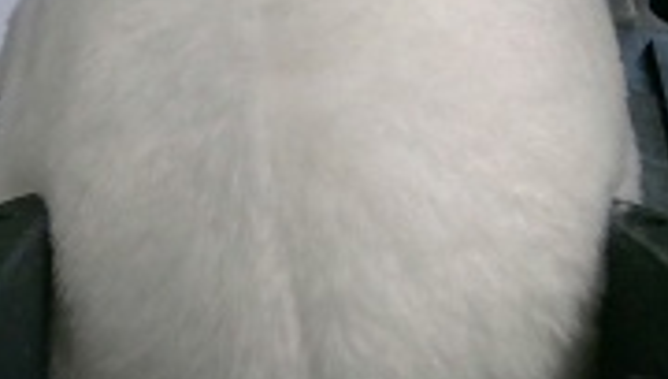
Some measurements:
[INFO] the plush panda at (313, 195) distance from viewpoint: 8.2 cm
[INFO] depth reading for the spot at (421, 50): 8.7 cm
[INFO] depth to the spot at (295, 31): 8.7 cm
